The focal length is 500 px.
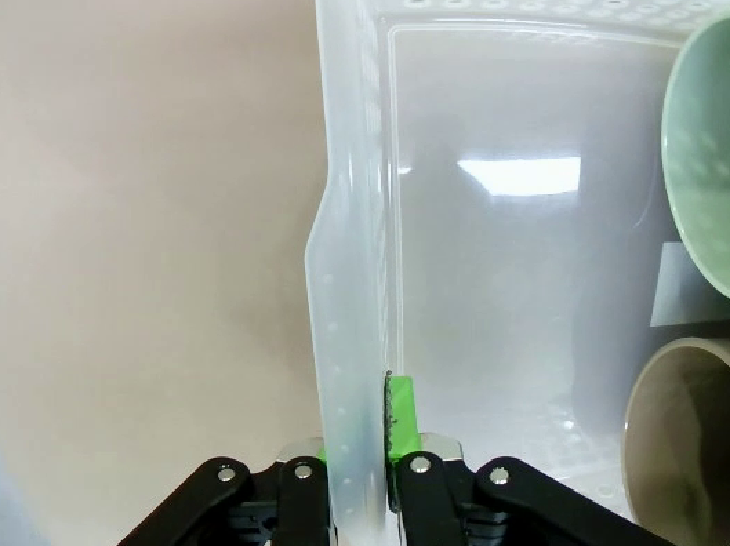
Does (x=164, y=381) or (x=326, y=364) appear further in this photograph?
(x=164, y=381)

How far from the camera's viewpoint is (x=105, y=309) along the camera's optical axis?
206 millimetres

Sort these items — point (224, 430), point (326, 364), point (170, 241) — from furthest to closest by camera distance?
point (224, 430) → point (170, 241) → point (326, 364)

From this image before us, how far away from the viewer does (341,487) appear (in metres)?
0.10

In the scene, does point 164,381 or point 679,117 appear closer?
point 679,117

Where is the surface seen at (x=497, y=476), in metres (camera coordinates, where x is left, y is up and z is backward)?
(-0.028, -0.043, -0.097)

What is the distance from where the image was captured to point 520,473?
96 millimetres

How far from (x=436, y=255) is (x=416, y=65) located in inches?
2.81

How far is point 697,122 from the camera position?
0.483 ft

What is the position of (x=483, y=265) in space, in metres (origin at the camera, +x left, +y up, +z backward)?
(-0.046, 0.003, -0.191)

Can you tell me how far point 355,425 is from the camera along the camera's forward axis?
0.11m

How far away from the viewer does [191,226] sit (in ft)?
0.62

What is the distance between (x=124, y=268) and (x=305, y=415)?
0.10 m

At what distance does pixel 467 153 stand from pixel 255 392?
13.4 cm

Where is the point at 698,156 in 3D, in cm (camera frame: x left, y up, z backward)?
(-12.4, 4.2, -15.3)

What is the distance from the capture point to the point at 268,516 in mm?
99

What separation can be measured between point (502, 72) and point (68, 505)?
1.129 feet

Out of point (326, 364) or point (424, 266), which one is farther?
point (424, 266)

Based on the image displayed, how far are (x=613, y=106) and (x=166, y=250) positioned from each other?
188 millimetres

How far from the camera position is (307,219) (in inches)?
7.28

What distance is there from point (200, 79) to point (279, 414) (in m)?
0.14

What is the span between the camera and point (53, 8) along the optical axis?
0.16 metres

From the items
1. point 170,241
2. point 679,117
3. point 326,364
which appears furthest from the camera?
point 170,241
